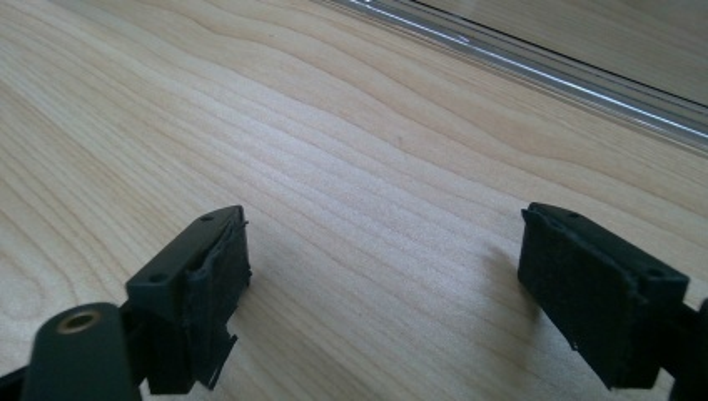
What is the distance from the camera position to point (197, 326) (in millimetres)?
63

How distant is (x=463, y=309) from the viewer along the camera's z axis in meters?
0.099

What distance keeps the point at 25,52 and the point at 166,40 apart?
5.6 centimetres

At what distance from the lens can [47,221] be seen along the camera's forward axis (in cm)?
11.1

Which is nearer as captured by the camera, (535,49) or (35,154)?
(35,154)

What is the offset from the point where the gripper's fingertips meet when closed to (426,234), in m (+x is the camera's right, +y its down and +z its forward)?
(0.013, 0.004, -0.003)

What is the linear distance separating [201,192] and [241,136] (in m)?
0.025

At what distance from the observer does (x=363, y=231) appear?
0.361 ft

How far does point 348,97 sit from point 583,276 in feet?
0.319

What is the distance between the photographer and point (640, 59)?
0.146 meters

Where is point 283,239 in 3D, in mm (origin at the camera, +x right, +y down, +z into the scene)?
(-21, 12, 108)

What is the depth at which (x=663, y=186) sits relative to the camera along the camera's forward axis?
0.118 meters

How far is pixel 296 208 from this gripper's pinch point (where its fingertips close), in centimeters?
2.7

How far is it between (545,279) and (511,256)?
0.027 m

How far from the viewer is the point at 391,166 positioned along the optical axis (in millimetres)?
121

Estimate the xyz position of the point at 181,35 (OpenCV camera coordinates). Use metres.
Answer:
(-0.074, -0.070, 0.154)

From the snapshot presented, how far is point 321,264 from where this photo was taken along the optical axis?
10.5 centimetres

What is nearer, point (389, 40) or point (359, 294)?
point (359, 294)

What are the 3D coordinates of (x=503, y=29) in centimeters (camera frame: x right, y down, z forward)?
(6.5, -7.4, 15.5)

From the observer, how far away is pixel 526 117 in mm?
132

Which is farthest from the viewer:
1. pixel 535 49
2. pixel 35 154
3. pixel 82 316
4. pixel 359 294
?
pixel 535 49

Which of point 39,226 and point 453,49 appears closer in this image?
point 39,226

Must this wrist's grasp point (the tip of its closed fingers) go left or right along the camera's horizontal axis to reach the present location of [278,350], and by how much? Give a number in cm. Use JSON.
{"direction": "left", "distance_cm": 2.8}

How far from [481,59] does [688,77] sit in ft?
0.264

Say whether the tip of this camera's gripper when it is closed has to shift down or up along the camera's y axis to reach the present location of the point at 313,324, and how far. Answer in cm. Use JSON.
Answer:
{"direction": "down", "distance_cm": 2.7}

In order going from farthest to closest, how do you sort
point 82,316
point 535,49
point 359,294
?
point 535,49 > point 359,294 > point 82,316

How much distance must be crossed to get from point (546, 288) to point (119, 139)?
0.457 feet
